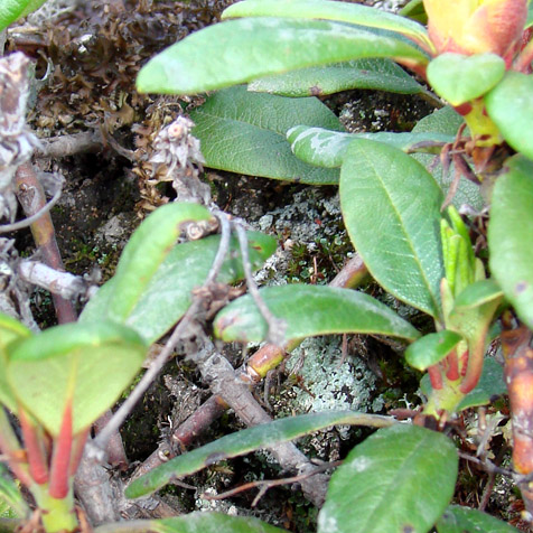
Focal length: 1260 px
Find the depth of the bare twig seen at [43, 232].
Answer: About 26.6 cm
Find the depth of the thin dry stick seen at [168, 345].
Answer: About 20.2 cm
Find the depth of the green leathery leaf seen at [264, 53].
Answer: About 20.0 cm
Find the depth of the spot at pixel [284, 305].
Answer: About 20.7 cm
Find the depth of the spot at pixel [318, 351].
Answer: About 28.8 cm
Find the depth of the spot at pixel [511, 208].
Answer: About 19.8 cm
